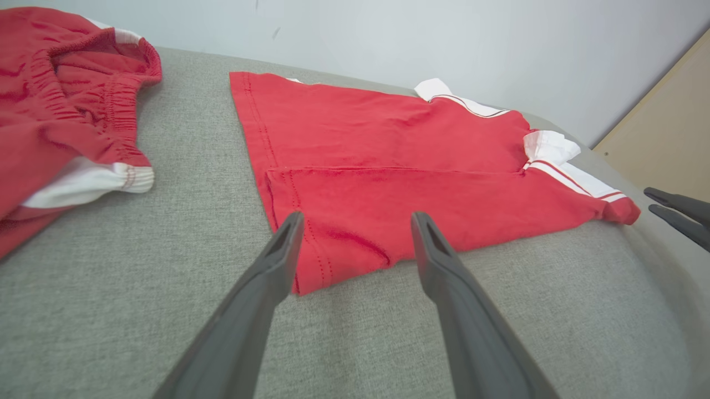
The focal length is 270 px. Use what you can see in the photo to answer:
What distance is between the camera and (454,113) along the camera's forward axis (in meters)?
0.350

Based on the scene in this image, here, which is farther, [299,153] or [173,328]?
[299,153]

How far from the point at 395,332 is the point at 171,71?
27.4 centimetres

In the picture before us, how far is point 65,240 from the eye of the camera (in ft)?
0.383

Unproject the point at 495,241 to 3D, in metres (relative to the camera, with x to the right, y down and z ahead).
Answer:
(0.111, 0.024, 0.215)

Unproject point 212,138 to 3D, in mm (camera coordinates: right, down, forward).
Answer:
(-102, -52, 188)

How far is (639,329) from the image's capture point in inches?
8.72

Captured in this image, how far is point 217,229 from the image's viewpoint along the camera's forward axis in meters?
0.146

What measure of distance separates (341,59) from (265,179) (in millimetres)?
404

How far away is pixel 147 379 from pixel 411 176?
20.2cm

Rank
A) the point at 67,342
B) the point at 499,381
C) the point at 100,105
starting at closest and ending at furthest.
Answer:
1. the point at 499,381
2. the point at 67,342
3. the point at 100,105

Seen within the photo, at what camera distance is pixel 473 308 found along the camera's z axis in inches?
2.67

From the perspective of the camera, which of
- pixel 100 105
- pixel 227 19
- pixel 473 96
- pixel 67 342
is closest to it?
pixel 67 342

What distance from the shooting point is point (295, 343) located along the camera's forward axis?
128 mm

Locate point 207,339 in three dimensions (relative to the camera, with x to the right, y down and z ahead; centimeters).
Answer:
(-3.5, 2.9, 6.0)

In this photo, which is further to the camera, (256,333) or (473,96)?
(473,96)

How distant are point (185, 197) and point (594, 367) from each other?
0.964ft

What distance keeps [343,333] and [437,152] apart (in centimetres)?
20.6

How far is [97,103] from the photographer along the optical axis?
16.0cm

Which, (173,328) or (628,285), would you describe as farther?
(628,285)

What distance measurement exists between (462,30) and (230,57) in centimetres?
45.4

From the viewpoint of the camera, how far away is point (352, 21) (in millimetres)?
447

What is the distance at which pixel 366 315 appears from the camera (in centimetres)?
14.7
